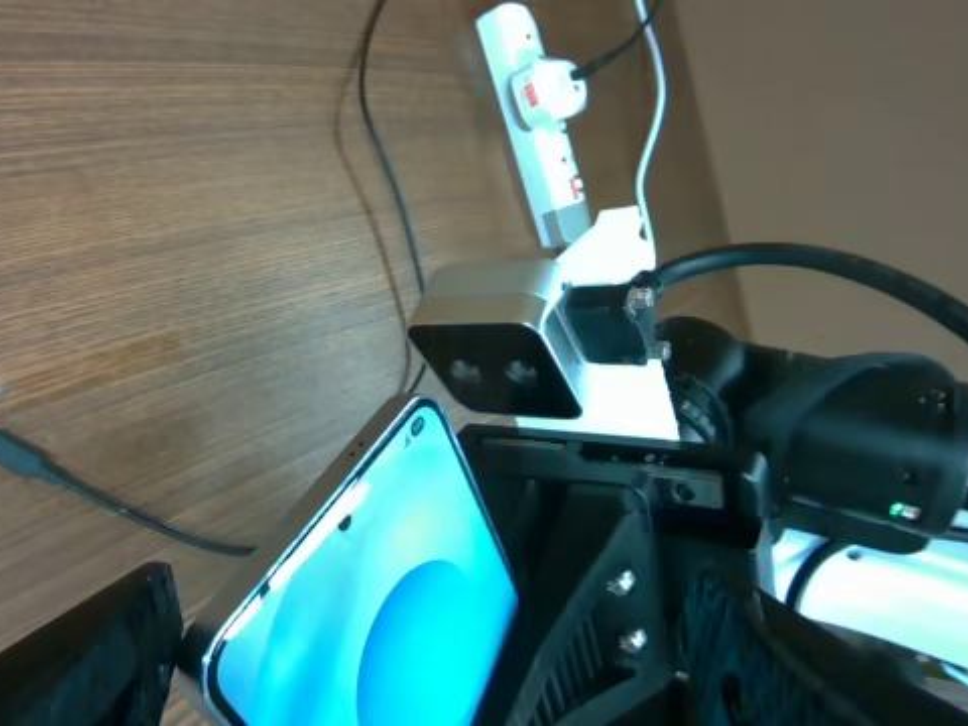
| the phone at (353, 638) left-right relation to gripper | left |
| the phone at (353, 638) depth estimate | 12 cm |
| Vertical direction from the gripper axis to the phone at (353, 638) in wrist view | down |
